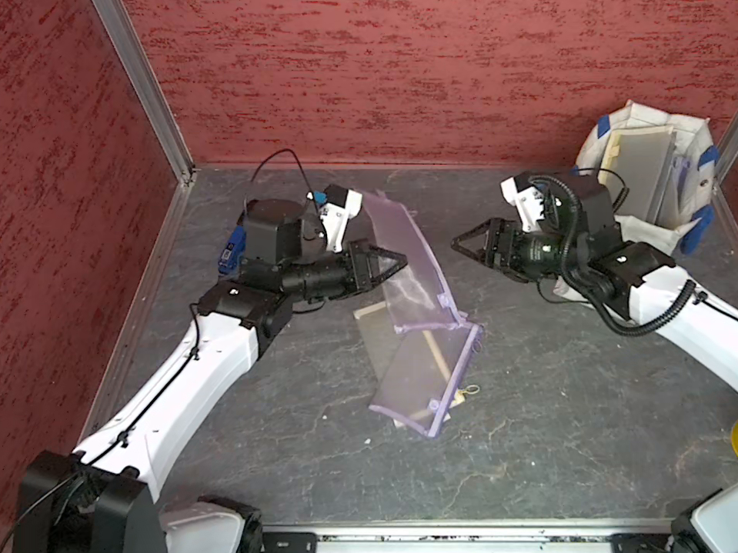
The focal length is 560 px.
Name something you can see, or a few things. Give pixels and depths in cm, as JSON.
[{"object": "blue black stapler", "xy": [234, 251], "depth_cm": 104.6}]
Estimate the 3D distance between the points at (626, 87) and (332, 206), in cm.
68.8
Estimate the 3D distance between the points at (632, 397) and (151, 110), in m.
1.038
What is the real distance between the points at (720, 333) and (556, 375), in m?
0.447
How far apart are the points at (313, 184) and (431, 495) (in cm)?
67.1
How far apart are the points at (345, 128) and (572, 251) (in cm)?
66.7
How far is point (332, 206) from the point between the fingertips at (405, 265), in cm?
13.2
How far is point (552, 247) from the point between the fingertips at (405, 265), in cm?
20.1
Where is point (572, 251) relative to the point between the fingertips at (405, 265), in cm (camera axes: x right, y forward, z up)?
20.1, -11.3, 2.6
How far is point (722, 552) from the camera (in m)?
0.623
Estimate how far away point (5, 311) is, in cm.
74.0
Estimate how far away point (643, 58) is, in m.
1.044
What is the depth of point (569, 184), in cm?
62.6
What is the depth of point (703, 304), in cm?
54.8
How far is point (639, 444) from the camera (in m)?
0.865
